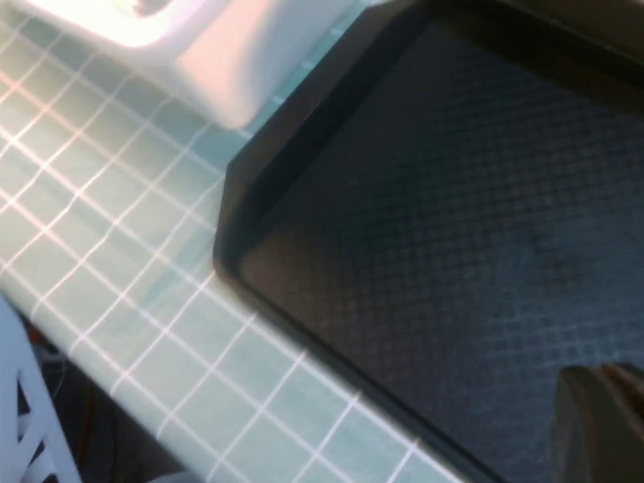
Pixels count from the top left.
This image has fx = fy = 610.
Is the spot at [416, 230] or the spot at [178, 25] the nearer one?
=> the spot at [178, 25]
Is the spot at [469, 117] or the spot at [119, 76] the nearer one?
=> the spot at [469, 117]
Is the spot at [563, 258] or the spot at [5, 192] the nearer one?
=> the spot at [563, 258]
